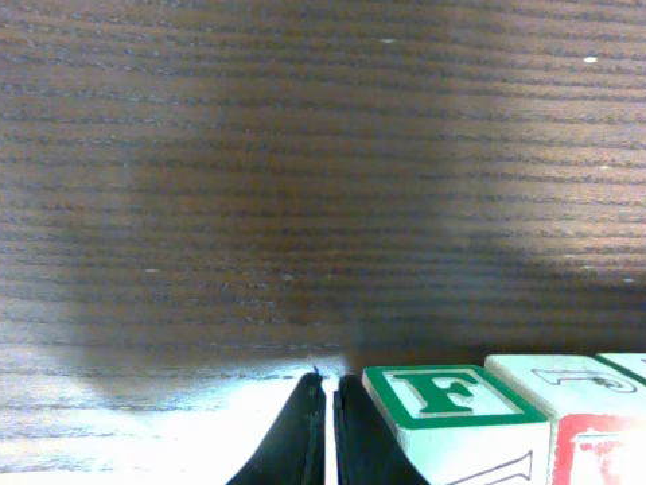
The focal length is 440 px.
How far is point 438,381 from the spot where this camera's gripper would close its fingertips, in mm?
25

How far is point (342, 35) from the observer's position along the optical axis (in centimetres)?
9.5

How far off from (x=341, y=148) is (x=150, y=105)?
0.042 meters

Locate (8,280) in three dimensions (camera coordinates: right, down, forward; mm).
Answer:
(-69, 8, 96)

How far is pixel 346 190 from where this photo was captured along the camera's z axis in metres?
0.101

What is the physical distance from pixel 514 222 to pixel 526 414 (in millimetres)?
45

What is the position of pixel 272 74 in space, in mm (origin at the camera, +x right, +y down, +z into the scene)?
(-11, -36, 95)

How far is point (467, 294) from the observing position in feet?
0.358

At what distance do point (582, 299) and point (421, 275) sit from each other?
0.148 feet

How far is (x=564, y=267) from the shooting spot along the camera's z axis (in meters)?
0.111

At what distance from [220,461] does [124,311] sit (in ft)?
0.146

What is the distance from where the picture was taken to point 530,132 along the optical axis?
104mm

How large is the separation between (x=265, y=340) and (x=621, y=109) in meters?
0.104

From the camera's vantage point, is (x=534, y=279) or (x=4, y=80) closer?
(x=4, y=80)

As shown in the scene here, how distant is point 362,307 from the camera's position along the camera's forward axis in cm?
10.6

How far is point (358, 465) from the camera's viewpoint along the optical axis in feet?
0.199

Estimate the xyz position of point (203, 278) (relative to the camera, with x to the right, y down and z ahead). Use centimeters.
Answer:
(-2.7, 0.8, 10.1)

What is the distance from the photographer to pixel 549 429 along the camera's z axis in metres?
0.082

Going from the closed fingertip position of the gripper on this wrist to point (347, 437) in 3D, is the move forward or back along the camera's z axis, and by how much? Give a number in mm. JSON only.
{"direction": "back", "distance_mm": 24}

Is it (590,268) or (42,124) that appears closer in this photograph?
(42,124)

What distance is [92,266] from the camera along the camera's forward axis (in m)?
0.097

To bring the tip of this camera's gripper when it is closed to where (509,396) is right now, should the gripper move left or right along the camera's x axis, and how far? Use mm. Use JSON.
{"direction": "right", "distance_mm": 39}

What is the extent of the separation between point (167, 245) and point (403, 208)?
0.055 metres

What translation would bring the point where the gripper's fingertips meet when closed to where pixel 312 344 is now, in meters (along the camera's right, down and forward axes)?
(-0.003, -0.009, 0.011)
